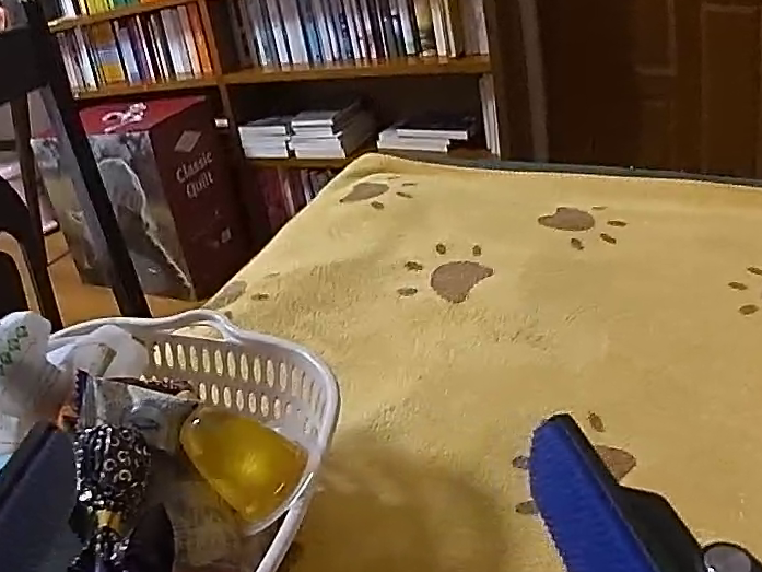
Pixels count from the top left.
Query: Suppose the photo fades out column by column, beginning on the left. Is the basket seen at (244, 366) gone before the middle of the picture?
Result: Yes.
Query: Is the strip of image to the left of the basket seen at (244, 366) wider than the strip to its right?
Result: No.
